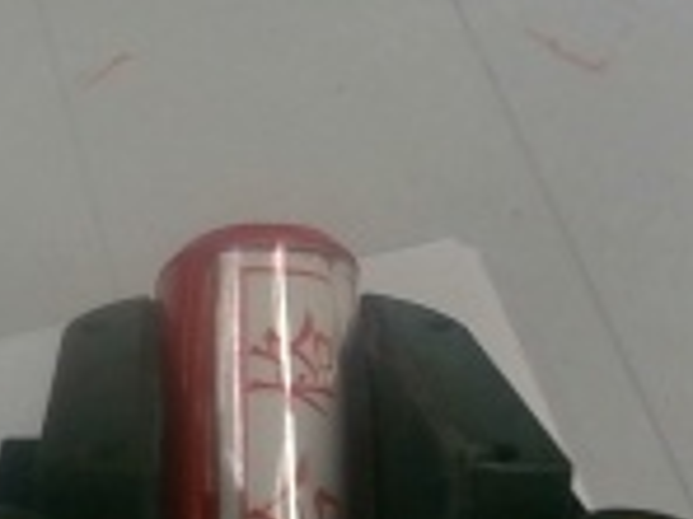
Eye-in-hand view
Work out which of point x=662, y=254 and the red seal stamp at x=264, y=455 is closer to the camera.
red seal stamp at x=264, y=455

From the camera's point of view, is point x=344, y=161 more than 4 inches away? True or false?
true

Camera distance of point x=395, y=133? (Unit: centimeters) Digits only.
22.2

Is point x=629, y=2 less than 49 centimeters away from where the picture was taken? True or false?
true

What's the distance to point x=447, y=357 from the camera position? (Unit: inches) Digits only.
3.7

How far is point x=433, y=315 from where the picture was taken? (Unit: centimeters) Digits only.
10.6

